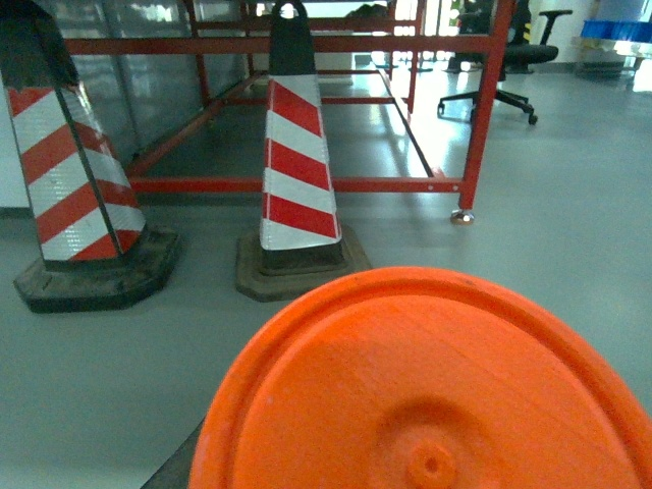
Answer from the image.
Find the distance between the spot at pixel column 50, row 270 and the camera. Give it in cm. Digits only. 103.8
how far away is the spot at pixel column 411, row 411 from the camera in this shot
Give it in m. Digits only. 0.085
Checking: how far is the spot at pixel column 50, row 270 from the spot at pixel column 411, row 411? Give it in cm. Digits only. 120.6
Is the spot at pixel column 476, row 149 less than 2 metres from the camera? Yes
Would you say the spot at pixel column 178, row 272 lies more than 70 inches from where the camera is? No
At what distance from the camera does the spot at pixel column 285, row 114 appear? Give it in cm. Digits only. 94.7
